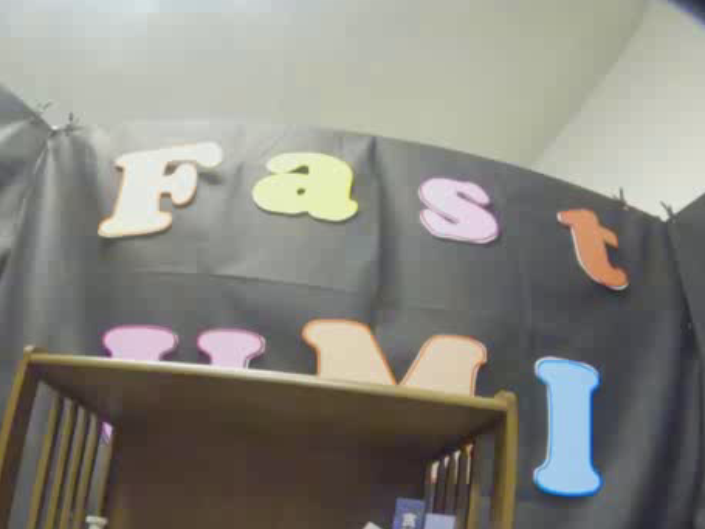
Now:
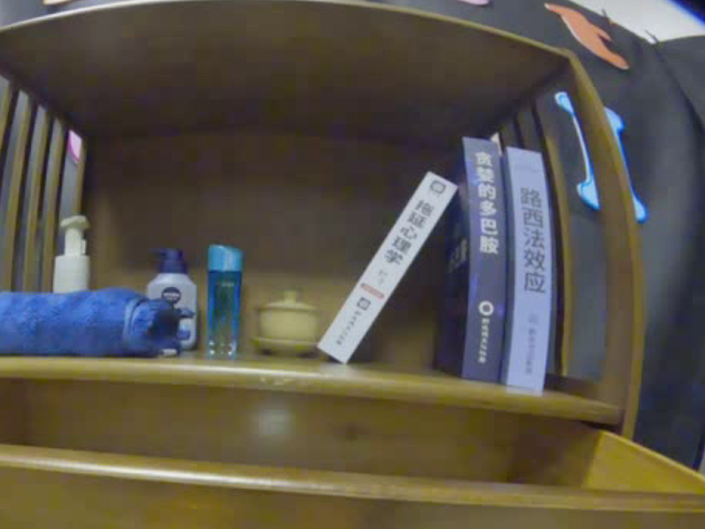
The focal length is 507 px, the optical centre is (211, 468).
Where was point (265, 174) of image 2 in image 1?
[254, 482]
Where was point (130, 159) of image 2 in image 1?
[148, 451]
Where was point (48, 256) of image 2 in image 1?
out of view
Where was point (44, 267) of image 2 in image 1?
out of view
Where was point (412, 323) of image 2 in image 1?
out of view
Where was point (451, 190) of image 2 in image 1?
out of view
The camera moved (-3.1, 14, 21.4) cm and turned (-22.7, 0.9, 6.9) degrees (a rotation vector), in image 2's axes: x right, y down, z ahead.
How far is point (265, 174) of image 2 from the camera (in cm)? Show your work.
In image 1: (254, 482)
Lens distortion: too large to triangulate
Depth by eye ≈ 55.5 cm
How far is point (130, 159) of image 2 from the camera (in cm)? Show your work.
In image 1: (148, 451)
Lens distortion: too large to triangulate
Depth by eye ≈ 56.8 cm
